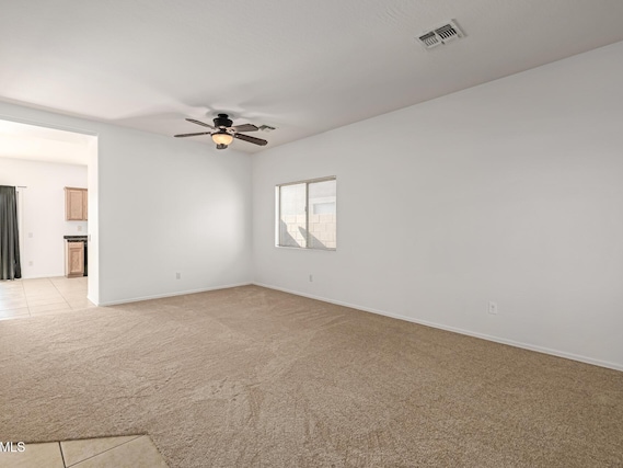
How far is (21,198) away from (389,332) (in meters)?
8.72

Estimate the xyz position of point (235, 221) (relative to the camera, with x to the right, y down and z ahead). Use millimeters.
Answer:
(-1575, -252, 6550)

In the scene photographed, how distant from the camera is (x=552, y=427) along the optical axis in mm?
2052

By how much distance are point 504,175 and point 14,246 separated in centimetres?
962

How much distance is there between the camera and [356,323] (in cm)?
415

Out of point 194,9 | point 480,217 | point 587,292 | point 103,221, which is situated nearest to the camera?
point 194,9

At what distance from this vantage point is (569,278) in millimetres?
3160

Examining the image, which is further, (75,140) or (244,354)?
(75,140)

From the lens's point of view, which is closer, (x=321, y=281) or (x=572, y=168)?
(x=572, y=168)

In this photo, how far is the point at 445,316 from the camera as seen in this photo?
399 centimetres

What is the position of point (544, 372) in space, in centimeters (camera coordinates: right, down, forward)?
(201, 119, 285)

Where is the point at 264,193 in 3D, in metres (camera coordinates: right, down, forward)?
(-0.98, -0.84, 6.54)

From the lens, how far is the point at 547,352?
327 centimetres

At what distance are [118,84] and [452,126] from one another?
153 inches

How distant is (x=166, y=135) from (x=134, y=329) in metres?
3.36

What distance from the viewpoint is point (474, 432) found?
1.97 meters

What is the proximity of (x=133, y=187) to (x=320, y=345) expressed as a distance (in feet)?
13.1

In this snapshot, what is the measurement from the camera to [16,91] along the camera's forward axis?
3638 mm

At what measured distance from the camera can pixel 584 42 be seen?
2.90 metres

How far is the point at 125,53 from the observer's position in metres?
2.85

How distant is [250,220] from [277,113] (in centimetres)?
287

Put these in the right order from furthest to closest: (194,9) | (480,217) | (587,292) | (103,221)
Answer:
(103,221), (480,217), (587,292), (194,9)

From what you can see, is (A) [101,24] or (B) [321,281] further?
(B) [321,281]
